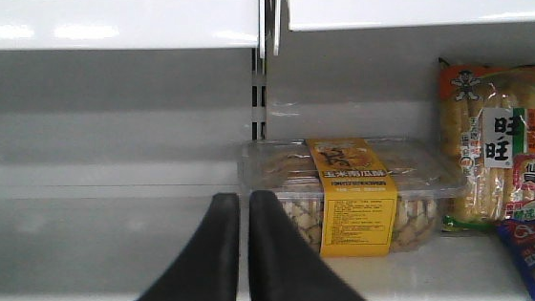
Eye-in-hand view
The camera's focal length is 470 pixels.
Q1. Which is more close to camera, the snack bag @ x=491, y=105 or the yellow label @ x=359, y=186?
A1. the yellow label

